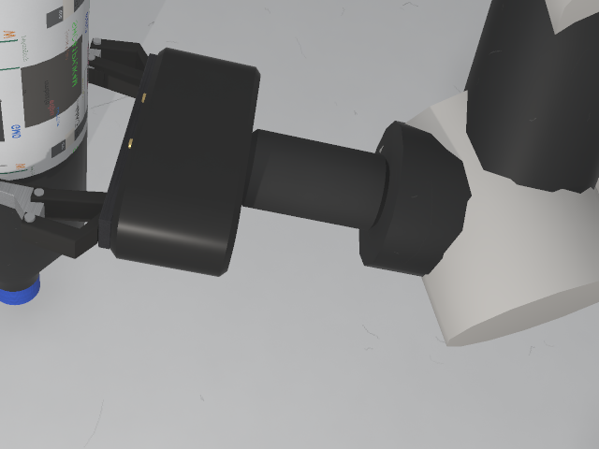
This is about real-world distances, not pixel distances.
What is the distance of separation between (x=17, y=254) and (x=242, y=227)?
182mm

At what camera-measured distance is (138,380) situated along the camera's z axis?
1.666 ft

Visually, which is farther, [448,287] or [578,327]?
[578,327]

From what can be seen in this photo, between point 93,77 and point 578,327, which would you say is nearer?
point 93,77

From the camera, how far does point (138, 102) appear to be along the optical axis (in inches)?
15.78

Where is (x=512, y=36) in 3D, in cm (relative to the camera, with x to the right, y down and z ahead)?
(10.1, -8.9, 36.0)

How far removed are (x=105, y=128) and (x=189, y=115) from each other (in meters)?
0.209

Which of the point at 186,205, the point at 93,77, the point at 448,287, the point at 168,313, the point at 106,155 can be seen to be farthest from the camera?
the point at 106,155

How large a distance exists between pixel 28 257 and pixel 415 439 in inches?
10.79

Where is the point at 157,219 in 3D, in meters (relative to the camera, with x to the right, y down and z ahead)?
(-0.065, -0.002, 0.347)

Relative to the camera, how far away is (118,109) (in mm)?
579

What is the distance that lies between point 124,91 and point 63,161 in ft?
0.219

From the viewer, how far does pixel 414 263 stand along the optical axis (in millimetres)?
395

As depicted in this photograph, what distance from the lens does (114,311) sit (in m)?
0.523

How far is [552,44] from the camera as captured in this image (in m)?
0.349

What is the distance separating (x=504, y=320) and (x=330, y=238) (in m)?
0.189

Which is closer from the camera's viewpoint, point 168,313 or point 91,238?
point 91,238

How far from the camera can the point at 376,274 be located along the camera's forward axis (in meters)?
0.548

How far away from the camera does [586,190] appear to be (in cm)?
38.5

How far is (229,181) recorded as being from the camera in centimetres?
36.4

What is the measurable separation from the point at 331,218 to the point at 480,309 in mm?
89

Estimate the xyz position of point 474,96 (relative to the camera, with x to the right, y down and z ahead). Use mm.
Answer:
(88, -64, 384)

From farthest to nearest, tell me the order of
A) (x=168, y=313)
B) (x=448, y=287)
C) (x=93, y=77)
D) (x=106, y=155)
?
(x=106, y=155) > (x=168, y=313) > (x=93, y=77) > (x=448, y=287)
